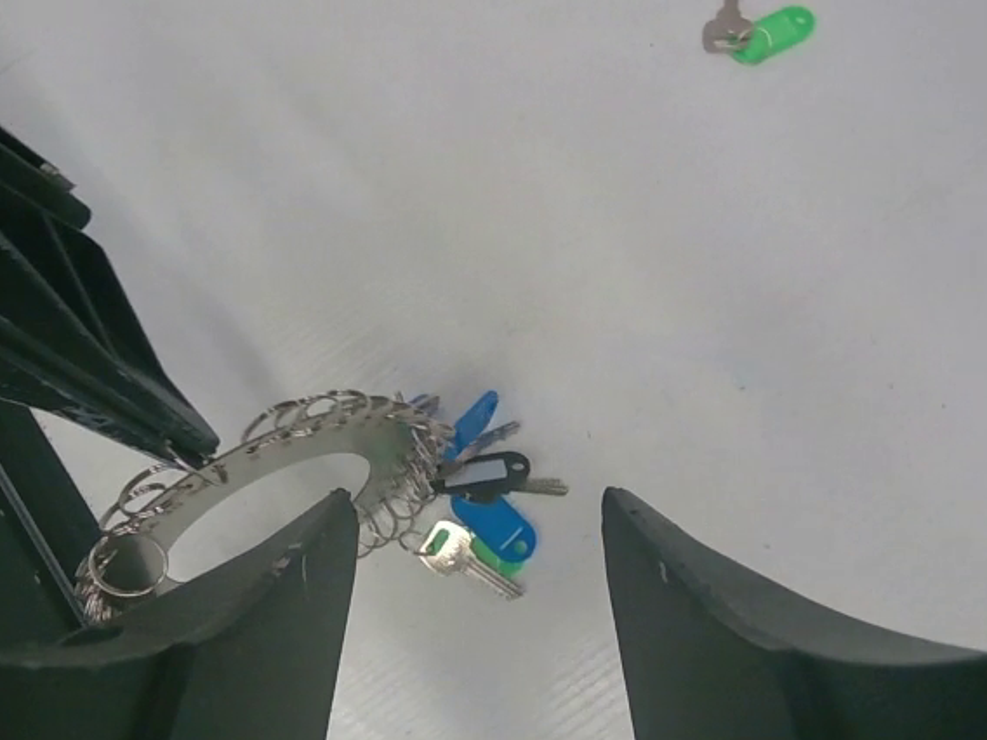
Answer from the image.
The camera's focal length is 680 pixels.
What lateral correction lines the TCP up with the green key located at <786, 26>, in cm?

Close to 16.3 cm right.

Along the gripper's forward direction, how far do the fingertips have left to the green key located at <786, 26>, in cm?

Approx. 31.3 cm.

